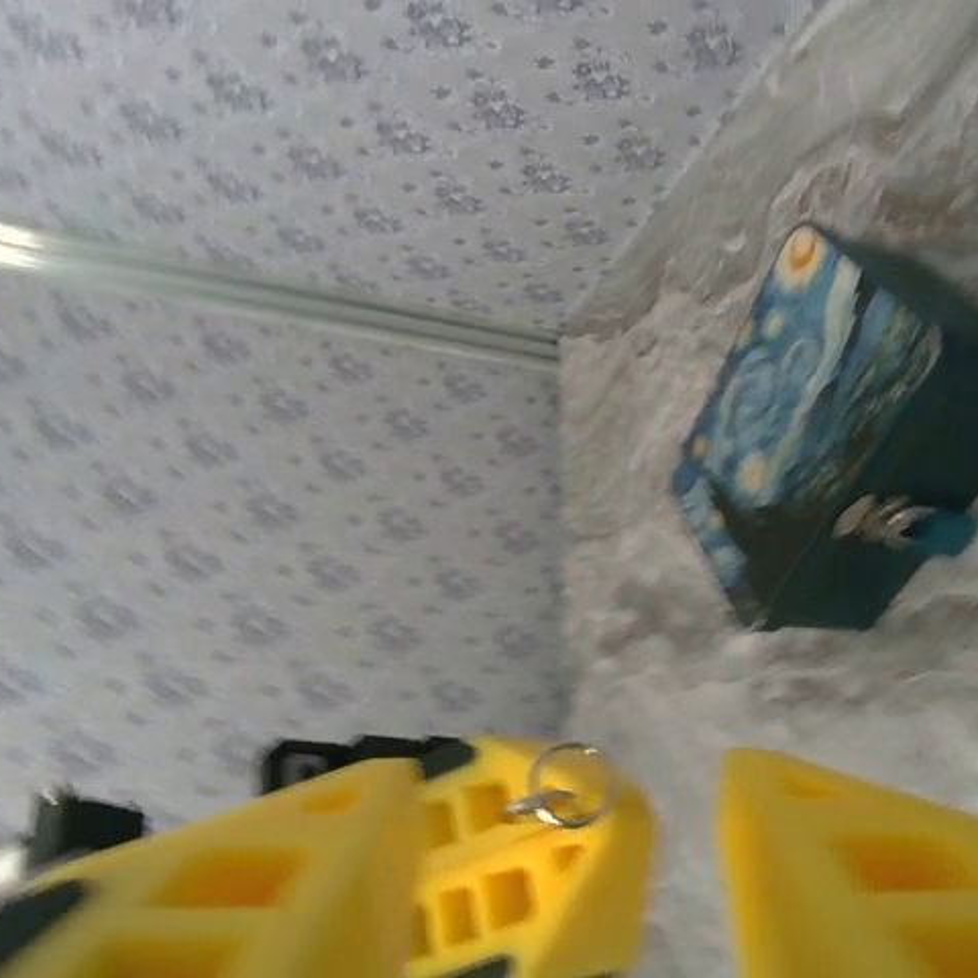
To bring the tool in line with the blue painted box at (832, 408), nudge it right.
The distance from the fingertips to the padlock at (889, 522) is three hundred five millimetres.
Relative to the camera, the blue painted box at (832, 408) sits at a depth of three hundred fifty-nine millimetres.
